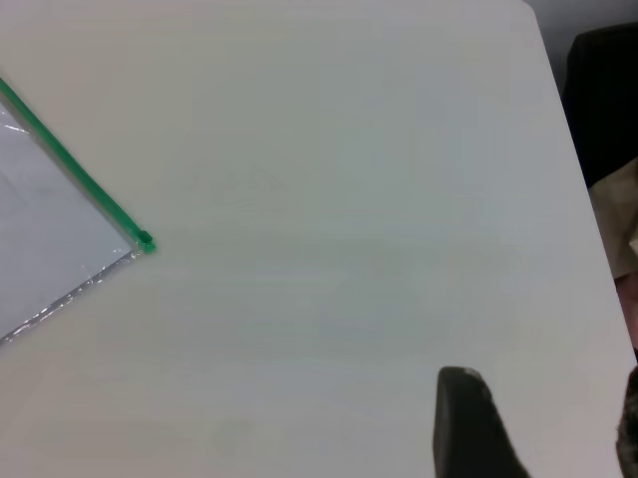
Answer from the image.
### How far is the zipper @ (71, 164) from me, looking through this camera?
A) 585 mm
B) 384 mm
A

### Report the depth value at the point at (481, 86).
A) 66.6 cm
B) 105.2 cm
A

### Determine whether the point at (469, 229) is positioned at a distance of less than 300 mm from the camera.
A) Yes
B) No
B

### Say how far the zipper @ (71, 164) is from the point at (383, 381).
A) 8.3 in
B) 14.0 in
B

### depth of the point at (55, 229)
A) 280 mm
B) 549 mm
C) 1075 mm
B

